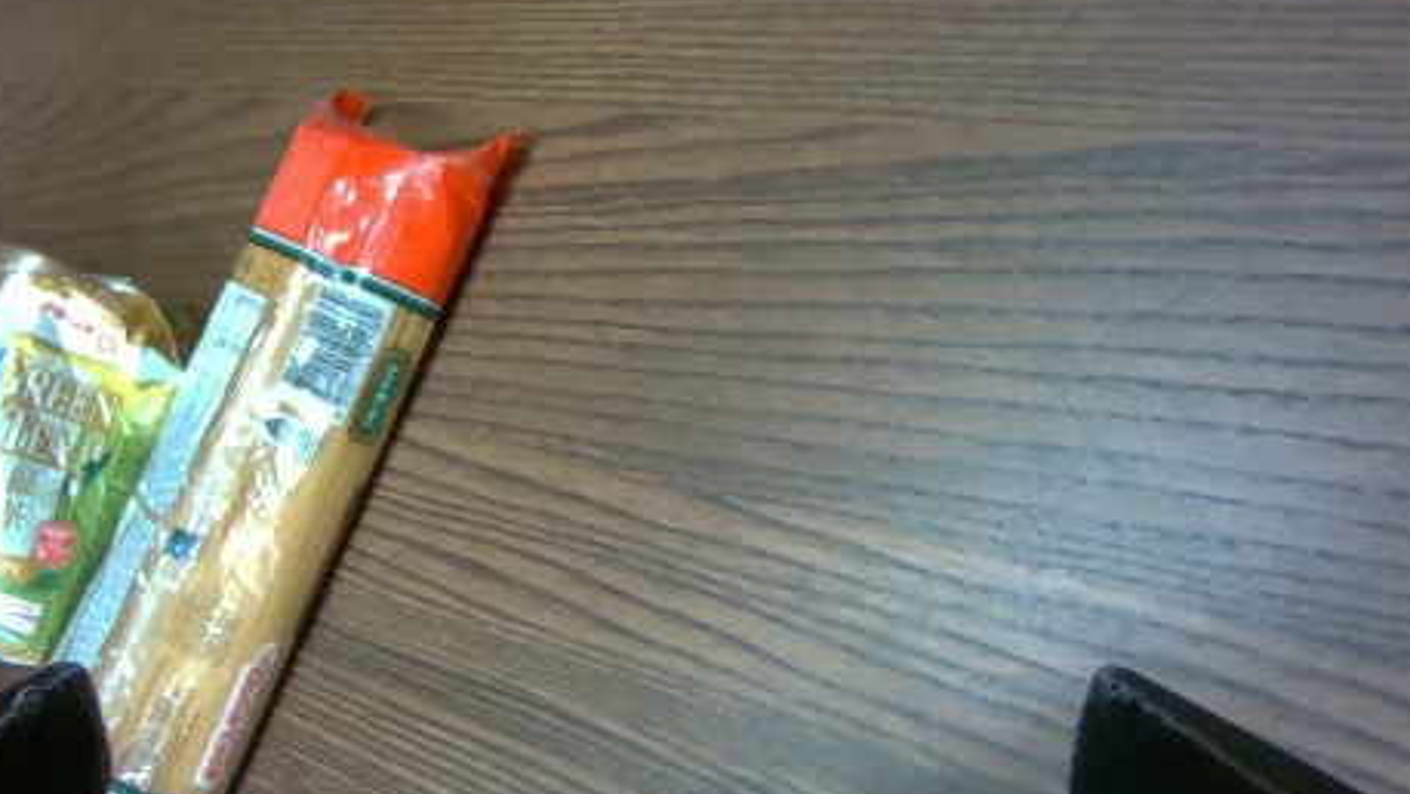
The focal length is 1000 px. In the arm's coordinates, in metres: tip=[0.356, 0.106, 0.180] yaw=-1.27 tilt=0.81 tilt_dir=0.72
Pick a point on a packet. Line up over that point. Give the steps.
Packet: at (84, 389)
Going straight down, the gripper lands at: (874, 685)
Offset right in the picture ≈ -0.261 m
Offset up in the picture ≈ 0.098 m
Picture right, in the arm's axes = (cos(yaw), sin(yaw)) = (cos(-1.27), sin(-1.27)) = (0.296, -0.955)
Picture up, in the arm's axes = (-sin(yaw), cos(yaw)) = (0.955, 0.296)
Move = offset right × picture right + offset up × picture up = -0.261 × (0.296, -0.955) + 0.098 × (0.955, 0.296) = (0.016, 0.278) m
Target = tip + move = (0.356, 0.106) + (0.016, 0.278) = (0.372, 0.384) m
Distance to move = √(0.016² + 0.278²) = 0.278 m
Lined up before moving (within 0.02 m)? 0.278 ≥ 0.02, so no
